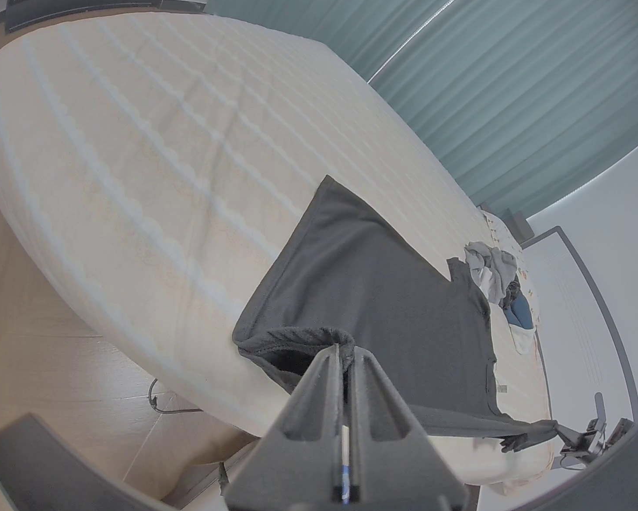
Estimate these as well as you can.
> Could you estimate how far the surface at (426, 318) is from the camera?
around 37.0cm
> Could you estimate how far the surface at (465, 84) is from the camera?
around 106.0cm
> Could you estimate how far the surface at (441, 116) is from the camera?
around 127.2cm
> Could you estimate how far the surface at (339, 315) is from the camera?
around 26.9cm
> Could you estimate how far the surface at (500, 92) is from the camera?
around 98.0cm
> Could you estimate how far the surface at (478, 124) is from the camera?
around 119.3cm
